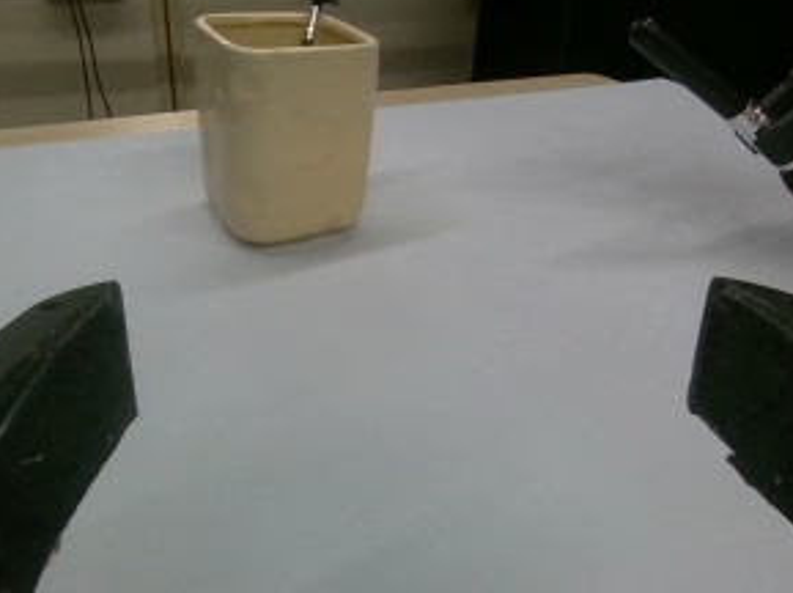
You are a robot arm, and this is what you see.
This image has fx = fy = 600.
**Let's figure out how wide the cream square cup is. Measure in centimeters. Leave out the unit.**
9

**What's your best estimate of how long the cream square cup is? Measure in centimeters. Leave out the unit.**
13

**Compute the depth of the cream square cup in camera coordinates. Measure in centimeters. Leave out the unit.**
28

